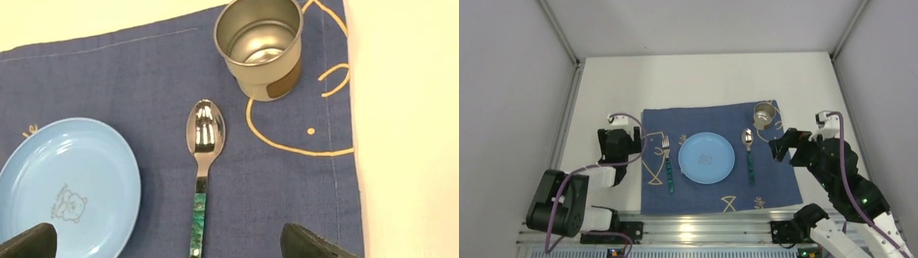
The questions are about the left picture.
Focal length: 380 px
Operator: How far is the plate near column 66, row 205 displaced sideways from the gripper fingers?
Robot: 124 mm to the left
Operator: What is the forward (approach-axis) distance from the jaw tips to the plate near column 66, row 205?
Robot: 179 mm
